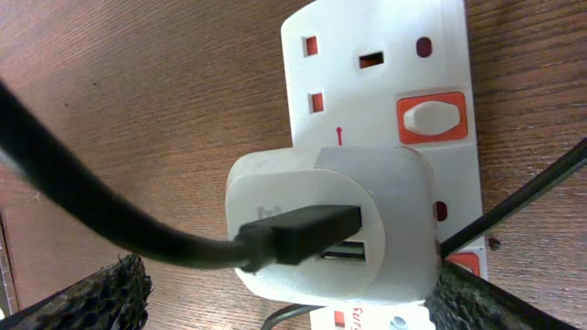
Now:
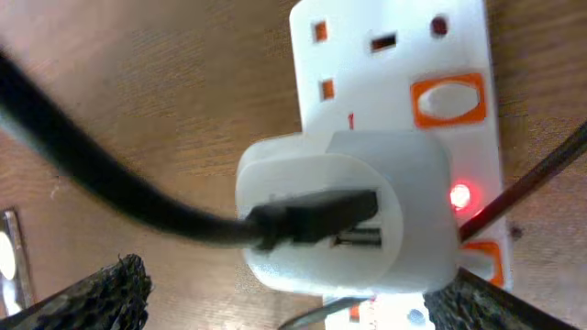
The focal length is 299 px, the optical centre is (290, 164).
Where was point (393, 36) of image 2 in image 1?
[380, 53]
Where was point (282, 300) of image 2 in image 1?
[270, 305]
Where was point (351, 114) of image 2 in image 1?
[339, 127]
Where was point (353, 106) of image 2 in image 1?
[341, 120]
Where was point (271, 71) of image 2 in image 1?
[263, 79]
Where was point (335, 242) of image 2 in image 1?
[320, 256]
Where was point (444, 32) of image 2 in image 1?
[429, 52]
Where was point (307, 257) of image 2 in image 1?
[294, 270]
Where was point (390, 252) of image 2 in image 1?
[372, 266]
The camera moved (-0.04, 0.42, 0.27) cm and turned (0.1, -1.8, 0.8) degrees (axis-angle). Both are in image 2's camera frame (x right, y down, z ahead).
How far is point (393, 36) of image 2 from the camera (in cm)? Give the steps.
In image 1: (380, 53)
Lens distortion: small
Corrected for the turn = (380, 53) rotated by (-0.1, 1.8, -0.8) degrees = (389, 51)
Disparity in y = 51 - 36 = 15 px
Pixels from centre = 51 - 164 = -113 px
Depth = (focal length * move down - pixels from centre * move ahead) / disparity = (299 * 0.42 - (-113) * 0.27) / 15 = (125.58 - (-30.51)) / 15 = 156.09 / 15 = 10.4 cm
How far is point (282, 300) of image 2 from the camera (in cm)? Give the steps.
In image 1: (270, 305)
Lens distortion: small
Corrected for the turn = (270, 305) rotated by (-0.1, 1.8, -0.8) degrees = (281, 306)
Disparity in y = 306 - 300 = 6 px, too small to triangulate
Depth ~ 16.2 cm
